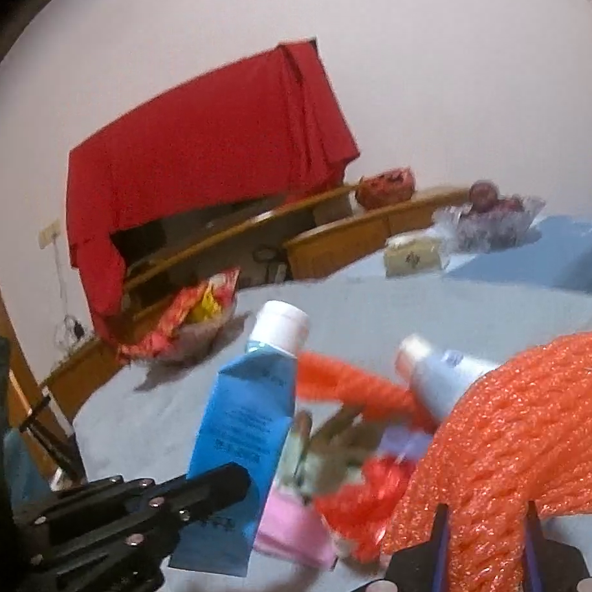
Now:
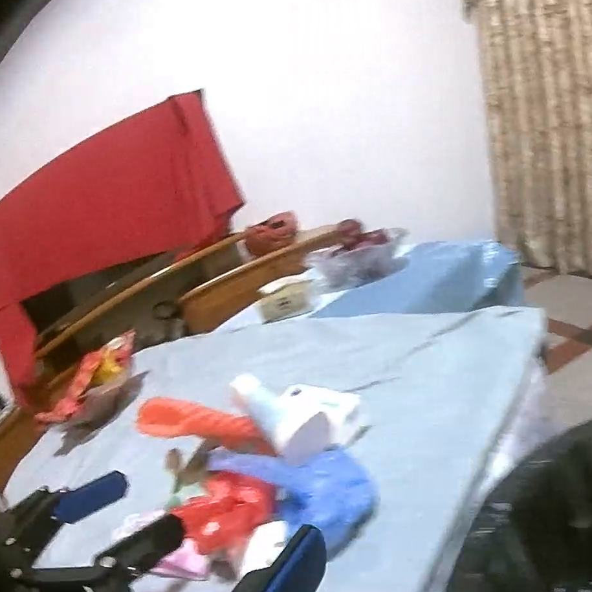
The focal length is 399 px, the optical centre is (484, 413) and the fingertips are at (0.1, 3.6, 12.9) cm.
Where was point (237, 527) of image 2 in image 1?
[390, 514]
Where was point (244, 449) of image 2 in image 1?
[395, 421]
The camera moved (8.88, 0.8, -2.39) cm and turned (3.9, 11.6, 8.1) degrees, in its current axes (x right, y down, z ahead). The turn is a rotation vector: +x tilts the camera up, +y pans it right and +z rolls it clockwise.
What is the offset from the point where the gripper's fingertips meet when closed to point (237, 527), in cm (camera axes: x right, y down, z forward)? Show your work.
Match in image 1: (390, 514)
Lens distortion: too large to triangulate
Depth by eye: about 21.3 cm
Right of the camera: about -15.9 cm
Down from the camera: about 7.3 cm
Offset = (right, down, depth) - fingertips = (-15.9, 7.3, 21.3) - (0.1, 3.6, 12.9) = (-16.0, 3.7, 8.4) cm
If I closed now, would that point be between the fingertips? no
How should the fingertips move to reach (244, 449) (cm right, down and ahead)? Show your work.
Match in image 1: (395, 421)
Lens distortion: too large to triangulate
Depth by eye: about 28.2 cm
Right of the camera: about -19.6 cm
Down from the camera: about 2.9 cm
Offset = (right, down, depth) - fingertips = (-19.6, 2.9, 28.2) - (0.1, 3.6, 12.9) = (-19.7, -0.7, 15.3) cm
If I closed now, would that point be between the fingertips? no
